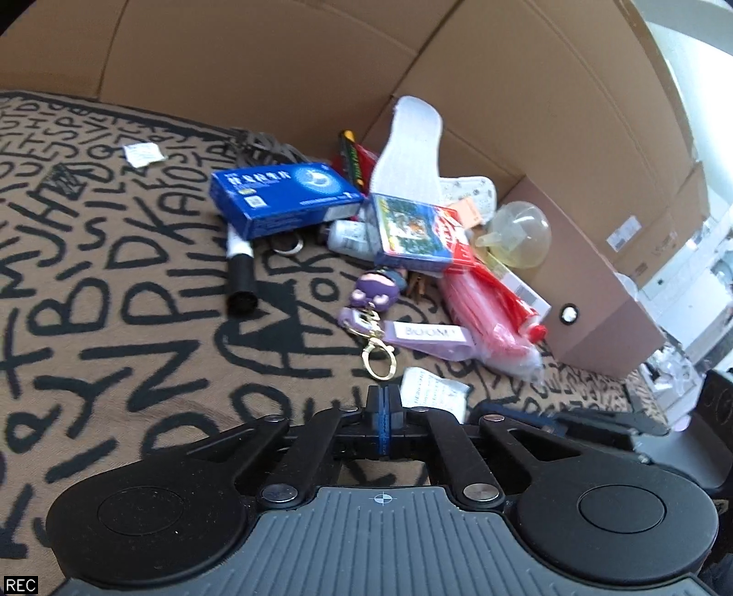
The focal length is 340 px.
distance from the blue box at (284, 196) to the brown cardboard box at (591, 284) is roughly thirteen inches
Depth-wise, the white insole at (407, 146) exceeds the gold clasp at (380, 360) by four inches.
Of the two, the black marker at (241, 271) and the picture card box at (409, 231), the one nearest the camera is the black marker.
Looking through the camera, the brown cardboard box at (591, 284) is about thirteen inches away.
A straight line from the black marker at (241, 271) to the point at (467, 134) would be fourteen inches long.
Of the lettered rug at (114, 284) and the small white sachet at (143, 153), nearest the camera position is the lettered rug.
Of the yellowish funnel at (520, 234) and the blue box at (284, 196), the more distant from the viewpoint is the yellowish funnel.
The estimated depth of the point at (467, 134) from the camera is sixteen inches.
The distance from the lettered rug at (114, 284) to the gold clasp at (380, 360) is six inches.
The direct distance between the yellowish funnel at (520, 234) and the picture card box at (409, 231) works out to eight inches.
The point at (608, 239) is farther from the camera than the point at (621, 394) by seven inches.
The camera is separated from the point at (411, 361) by nine inches.
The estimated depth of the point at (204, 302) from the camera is seven inches.
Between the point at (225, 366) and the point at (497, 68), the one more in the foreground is the point at (225, 366).
